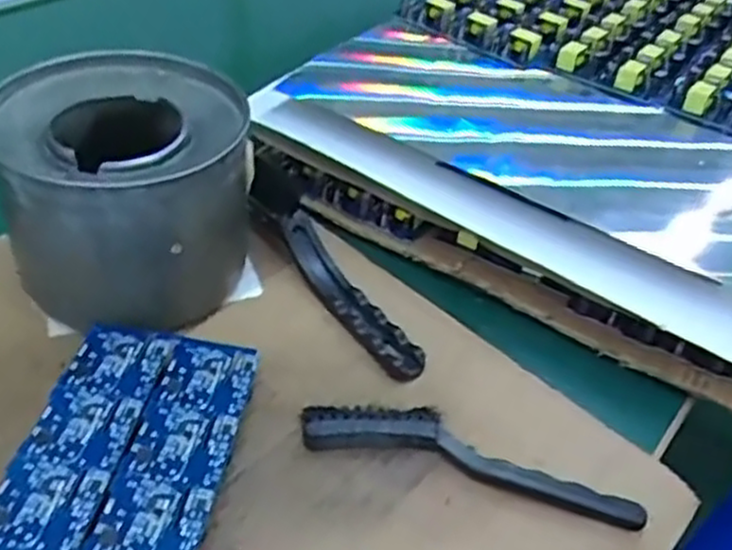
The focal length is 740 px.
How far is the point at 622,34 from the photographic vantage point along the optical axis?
0.63 m

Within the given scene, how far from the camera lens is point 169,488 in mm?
336

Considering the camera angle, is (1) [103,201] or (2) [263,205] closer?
(1) [103,201]

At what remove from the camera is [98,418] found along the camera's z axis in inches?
14.21

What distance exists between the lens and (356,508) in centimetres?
35.8

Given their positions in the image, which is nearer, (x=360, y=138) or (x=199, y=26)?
(x=360, y=138)

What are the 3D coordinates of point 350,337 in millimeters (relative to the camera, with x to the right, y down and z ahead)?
(-9, 37, 438)

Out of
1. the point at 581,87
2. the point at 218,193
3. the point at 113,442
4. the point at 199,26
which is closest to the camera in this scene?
the point at 113,442

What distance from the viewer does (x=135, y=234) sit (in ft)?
1.21

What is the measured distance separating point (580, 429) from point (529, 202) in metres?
0.14

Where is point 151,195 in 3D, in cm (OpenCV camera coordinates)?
(-10.5, -3.9, 35.8)

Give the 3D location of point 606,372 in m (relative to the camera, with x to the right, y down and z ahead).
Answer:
(0.146, 0.059, 0.449)

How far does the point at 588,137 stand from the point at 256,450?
1.035 ft

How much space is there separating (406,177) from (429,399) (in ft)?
0.51

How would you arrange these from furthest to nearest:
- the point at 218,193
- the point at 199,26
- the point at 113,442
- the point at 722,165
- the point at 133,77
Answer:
the point at 199,26, the point at 722,165, the point at 133,77, the point at 218,193, the point at 113,442

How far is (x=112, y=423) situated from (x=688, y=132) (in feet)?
1.46

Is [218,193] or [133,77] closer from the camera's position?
[218,193]

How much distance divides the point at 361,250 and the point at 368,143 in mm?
74

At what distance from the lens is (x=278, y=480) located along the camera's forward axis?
0.37 meters

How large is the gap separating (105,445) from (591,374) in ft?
0.91

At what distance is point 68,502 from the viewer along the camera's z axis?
0.33 metres

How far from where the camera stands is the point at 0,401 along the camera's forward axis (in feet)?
1.27

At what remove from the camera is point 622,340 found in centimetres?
45.7
